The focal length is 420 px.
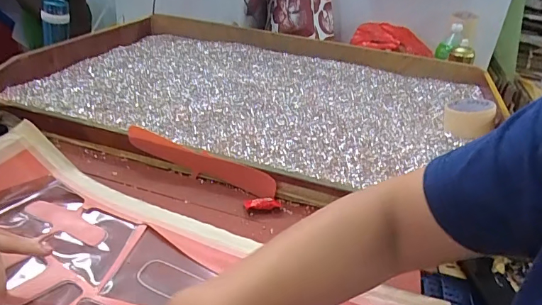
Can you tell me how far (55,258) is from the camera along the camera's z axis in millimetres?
444

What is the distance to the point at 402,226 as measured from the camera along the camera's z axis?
0.360 m

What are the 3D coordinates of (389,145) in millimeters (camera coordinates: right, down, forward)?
(208, -13, 742)

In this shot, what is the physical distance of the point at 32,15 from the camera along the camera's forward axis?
1.432 m

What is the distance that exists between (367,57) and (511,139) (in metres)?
0.774

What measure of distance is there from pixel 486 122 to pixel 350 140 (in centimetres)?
24.9

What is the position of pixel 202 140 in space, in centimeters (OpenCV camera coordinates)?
(-11.5, -2.1, 70.0)

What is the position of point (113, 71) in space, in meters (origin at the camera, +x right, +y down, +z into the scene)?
(-0.345, -0.177, 0.915)

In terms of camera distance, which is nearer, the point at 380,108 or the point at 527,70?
the point at 380,108

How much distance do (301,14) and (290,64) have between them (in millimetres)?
255

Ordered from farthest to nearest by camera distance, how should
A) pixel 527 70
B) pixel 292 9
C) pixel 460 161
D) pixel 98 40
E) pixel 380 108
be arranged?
1. pixel 527 70
2. pixel 292 9
3. pixel 98 40
4. pixel 380 108
5. pixel 460 161

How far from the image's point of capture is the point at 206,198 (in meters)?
0.568

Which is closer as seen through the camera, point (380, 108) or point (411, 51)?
point (380, 108)

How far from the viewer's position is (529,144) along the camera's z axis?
282 millimetres

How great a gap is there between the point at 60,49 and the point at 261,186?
58.3cm

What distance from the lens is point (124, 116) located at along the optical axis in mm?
751

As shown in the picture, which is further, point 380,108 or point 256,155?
point 380,108

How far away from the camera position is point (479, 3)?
1.288 meters

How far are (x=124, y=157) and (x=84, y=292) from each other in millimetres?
266

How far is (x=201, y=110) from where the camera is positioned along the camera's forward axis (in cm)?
79.0

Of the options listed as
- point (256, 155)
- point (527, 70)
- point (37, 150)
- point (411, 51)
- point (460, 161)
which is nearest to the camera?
point (460, 161)

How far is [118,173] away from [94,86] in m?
0.281

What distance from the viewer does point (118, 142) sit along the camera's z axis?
2.069 feet
